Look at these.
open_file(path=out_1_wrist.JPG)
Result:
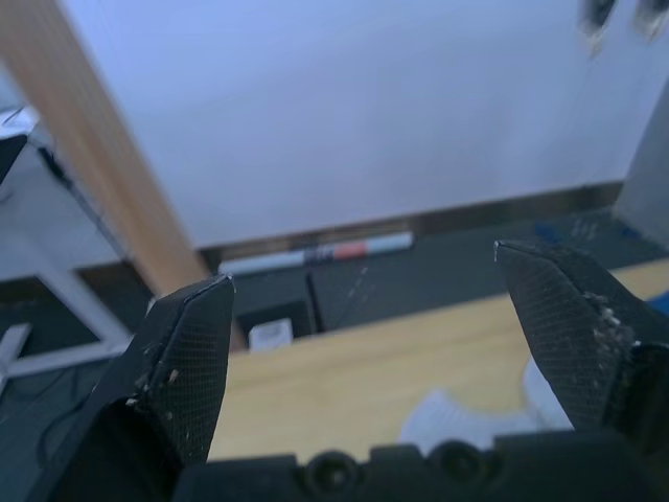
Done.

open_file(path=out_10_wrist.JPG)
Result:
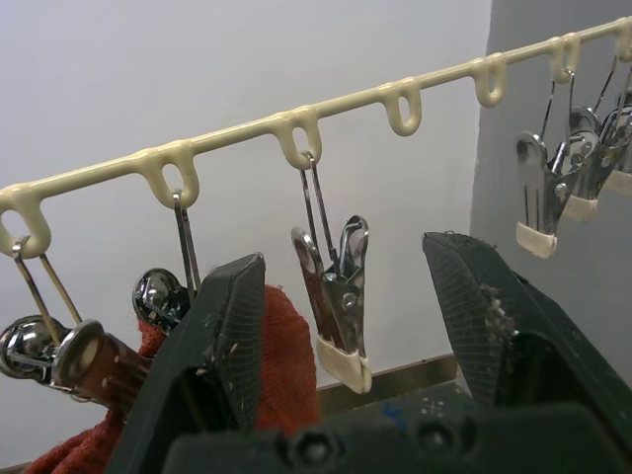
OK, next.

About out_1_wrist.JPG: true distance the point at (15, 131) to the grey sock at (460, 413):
0.902 meters
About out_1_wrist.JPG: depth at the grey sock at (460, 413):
0.282 meters
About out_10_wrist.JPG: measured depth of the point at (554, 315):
0.067 meters
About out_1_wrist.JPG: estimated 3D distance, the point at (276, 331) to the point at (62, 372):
0.629 meters
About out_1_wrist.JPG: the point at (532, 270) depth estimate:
0.087 meters
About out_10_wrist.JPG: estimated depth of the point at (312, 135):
0.180 meters
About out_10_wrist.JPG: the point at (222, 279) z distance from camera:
0.085 meters
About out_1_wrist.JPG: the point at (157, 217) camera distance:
0.285 meters
